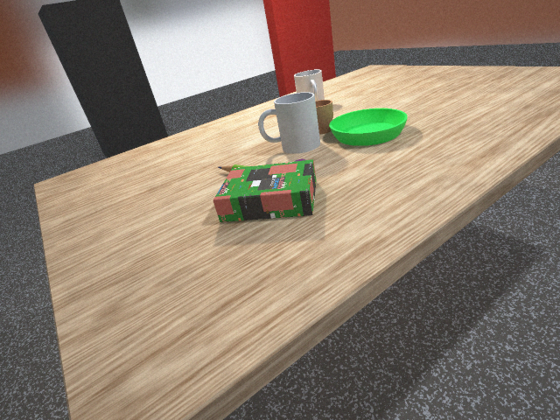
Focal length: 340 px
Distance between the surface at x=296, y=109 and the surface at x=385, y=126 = 0.19 meters
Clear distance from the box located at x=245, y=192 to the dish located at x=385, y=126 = 0.13 meters
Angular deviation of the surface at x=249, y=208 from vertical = 0 deg
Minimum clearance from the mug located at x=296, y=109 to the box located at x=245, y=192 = 0.12 meters
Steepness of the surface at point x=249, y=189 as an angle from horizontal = 0 deg
